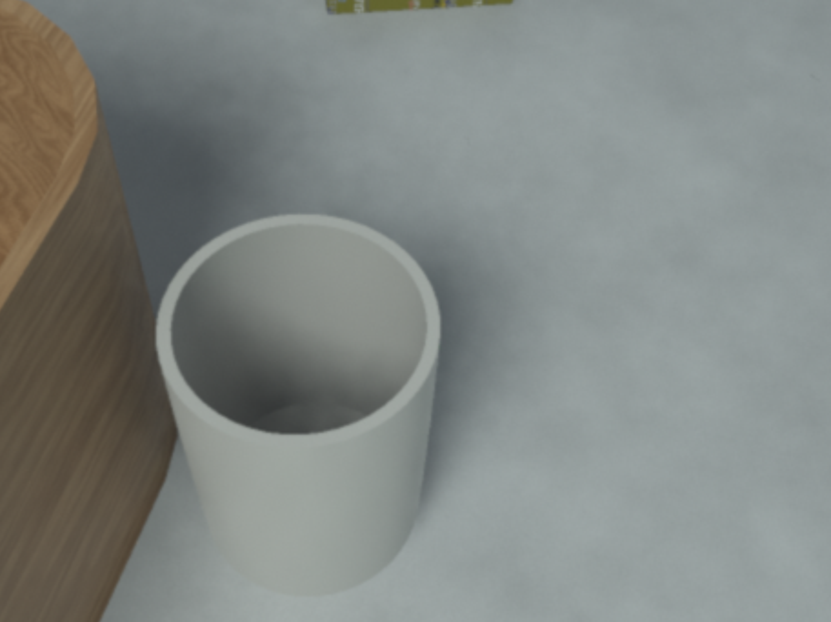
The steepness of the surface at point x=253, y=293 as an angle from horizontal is 89 degrees.
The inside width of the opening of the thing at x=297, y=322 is 6.3 cm.
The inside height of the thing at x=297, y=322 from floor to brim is 9.2 cm.
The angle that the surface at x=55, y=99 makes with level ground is 89 degrees.
